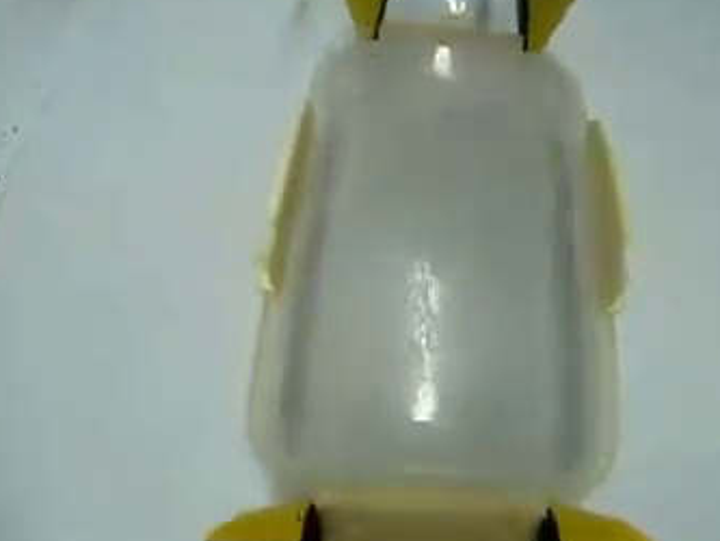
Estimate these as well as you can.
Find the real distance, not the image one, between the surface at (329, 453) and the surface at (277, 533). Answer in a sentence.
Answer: The surface at (329, 453) and the surface at (277, 533) are 3.5 centimeters apart.
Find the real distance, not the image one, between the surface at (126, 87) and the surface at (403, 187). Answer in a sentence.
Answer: The straight-line distance between the surface at (126, 87) and the surface at (403, 187) is 20.8 centimeters.
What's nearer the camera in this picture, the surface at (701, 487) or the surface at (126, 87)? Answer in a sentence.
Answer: The surface at (701, 487) and the surface at (126, 87) differ in depth, and the closer of them is the surface at (701, 487).
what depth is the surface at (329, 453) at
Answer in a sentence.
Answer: The surface at (329, 453) sits 12.2 centimeters from the camera.
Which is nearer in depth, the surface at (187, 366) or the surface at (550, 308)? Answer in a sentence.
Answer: Comparing how far the surface at (187, 366) and the surface at (550, 308) are from the camera, the nearer is the surface at (550, 308).
